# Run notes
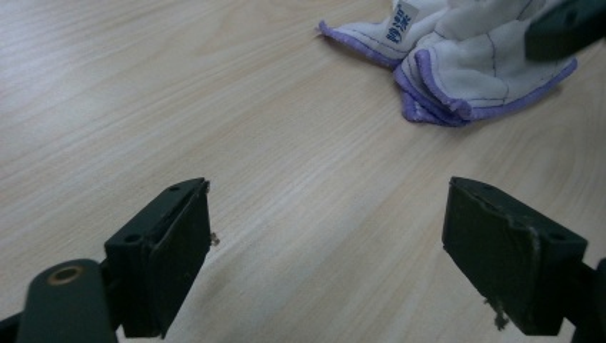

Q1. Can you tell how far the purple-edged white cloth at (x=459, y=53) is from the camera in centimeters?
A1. 16.5 cm.

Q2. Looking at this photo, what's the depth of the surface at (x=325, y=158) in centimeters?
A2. 14.7 cm.

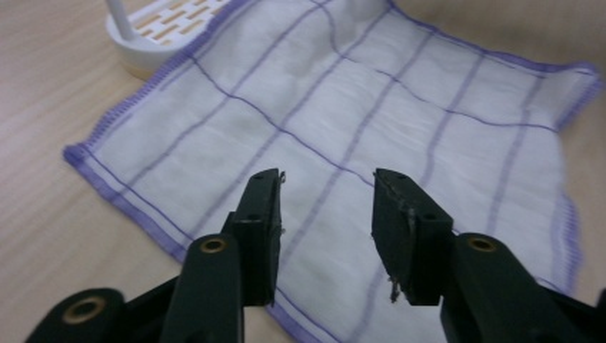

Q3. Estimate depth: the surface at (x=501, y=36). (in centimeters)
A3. 27.3 cm.

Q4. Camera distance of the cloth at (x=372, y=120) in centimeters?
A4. 20.2 cm.

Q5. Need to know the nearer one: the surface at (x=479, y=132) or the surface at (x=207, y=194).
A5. The surface at (x=207, y=194).

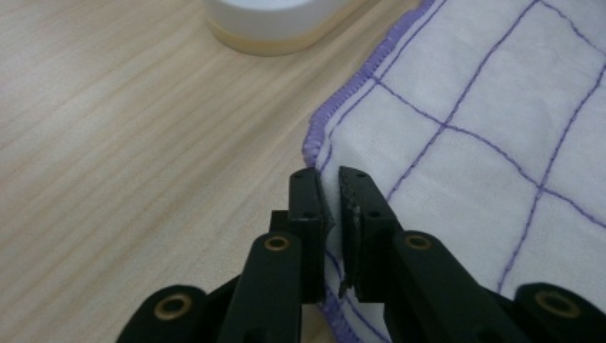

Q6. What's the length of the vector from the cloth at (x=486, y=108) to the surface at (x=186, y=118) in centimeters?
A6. 11.9 cm.

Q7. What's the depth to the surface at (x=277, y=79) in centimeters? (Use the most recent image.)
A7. 14.0 cm.

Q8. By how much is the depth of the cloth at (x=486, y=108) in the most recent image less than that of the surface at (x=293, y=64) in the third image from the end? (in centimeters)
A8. 6.4 cm.

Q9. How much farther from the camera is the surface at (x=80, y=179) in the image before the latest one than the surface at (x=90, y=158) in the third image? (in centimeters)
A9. 4.0 cm.

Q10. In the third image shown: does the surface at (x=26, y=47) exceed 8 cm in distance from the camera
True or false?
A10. True.

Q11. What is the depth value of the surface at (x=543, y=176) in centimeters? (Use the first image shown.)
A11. 16.0 cm.

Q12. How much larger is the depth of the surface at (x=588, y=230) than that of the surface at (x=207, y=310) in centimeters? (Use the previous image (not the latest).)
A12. 12.2 cm.

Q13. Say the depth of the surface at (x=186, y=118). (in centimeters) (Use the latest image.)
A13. 13.0 cm.

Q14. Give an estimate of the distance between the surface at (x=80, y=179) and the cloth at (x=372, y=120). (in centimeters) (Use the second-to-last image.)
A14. 17.0 cm.

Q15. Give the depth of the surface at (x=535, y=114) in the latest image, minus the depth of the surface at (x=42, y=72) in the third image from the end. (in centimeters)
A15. -3.8 cm.

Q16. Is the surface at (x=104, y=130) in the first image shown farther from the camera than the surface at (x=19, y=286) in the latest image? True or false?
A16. True.

